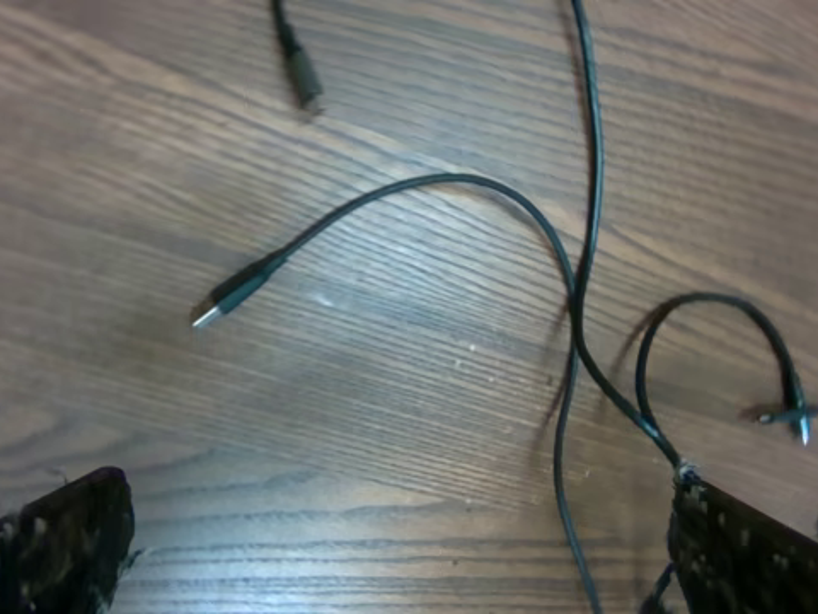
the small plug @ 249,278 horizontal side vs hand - left
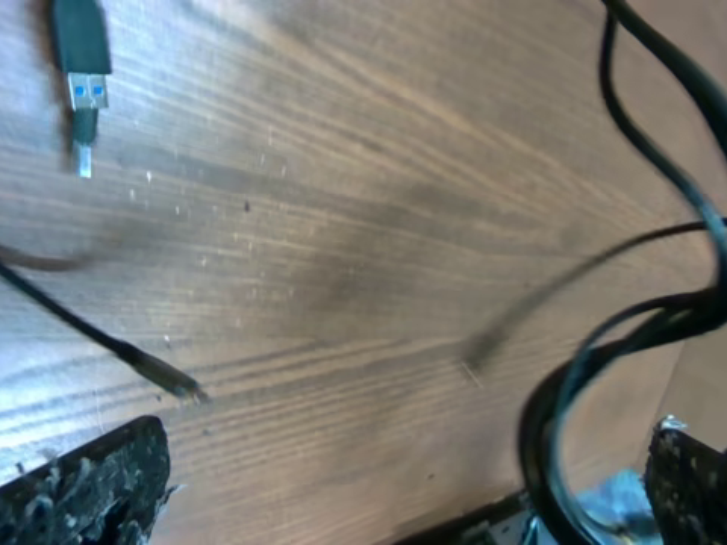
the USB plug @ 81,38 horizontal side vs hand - left
